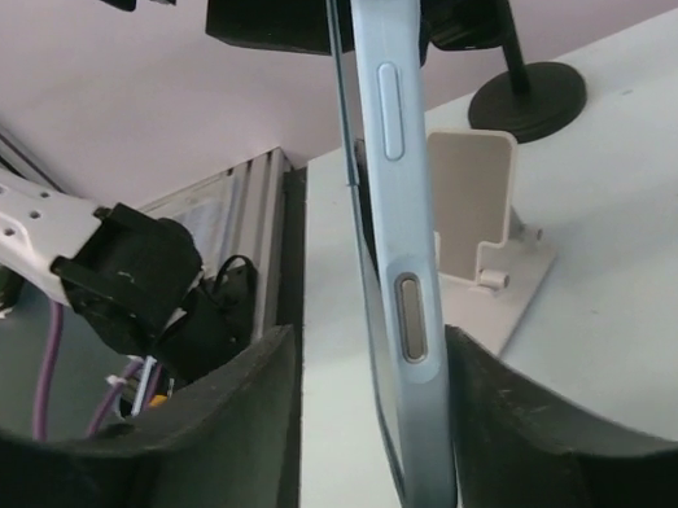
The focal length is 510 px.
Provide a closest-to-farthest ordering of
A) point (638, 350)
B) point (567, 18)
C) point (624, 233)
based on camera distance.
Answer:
point (638, 350) < point (624, 233) < point (567, 18)

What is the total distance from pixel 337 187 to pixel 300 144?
0.468ft

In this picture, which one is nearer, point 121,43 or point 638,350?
point 638,350

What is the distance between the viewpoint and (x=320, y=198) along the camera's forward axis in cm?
54.9

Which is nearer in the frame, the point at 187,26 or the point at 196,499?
the point at 196,499

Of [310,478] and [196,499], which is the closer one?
[196,499]

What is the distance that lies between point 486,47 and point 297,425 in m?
0.33

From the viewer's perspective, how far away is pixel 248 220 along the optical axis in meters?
0.58

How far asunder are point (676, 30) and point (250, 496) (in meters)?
0.57

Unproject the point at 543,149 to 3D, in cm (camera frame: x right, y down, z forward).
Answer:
(18.2, -9.3, 44.3)

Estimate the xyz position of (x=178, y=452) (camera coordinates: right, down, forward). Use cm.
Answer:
(-2.0, 2.5, 6.4)

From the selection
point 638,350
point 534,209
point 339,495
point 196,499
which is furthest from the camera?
point 534,209

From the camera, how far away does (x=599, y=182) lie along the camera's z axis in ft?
1.28

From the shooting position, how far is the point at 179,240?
36.8cm

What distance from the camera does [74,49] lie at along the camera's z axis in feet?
1.91

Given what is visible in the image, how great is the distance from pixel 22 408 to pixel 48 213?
0.901 feet

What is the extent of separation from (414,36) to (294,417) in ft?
1.05

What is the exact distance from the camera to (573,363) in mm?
300

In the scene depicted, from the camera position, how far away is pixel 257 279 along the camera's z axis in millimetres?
492

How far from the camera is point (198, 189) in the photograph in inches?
26.89

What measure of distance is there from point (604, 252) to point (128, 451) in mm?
355

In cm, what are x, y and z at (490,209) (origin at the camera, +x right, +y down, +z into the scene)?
(9.0, -2.6, 29.6)

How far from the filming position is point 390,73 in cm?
9.7
